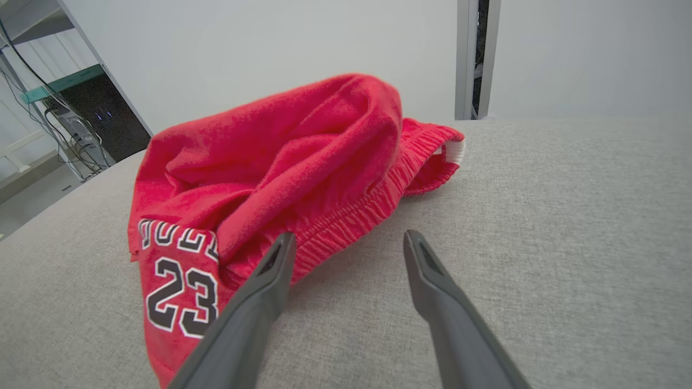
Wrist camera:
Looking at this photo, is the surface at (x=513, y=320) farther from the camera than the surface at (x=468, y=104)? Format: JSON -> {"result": false}
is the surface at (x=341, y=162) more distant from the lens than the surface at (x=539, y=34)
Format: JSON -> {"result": false}
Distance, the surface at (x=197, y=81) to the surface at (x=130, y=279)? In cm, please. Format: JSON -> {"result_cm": 66.9}
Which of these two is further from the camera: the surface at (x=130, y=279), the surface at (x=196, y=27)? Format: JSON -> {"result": "surface at (x=196, y=27)"}
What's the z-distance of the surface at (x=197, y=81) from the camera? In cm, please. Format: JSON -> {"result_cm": 69.4}
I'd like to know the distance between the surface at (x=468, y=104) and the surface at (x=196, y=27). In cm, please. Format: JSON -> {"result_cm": 63.1}
